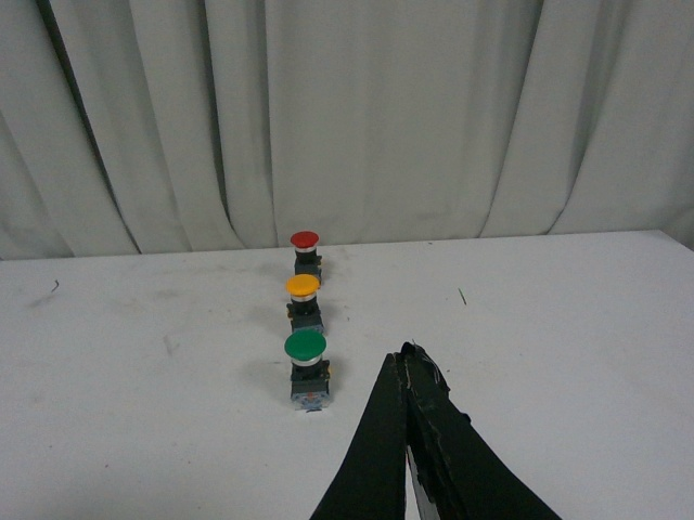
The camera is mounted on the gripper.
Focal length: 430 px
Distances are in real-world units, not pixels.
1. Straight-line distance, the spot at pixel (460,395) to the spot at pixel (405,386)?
37.4 centimeters.
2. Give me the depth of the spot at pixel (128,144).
58.3 centimeters.
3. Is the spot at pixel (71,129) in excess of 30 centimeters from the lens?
Yes.
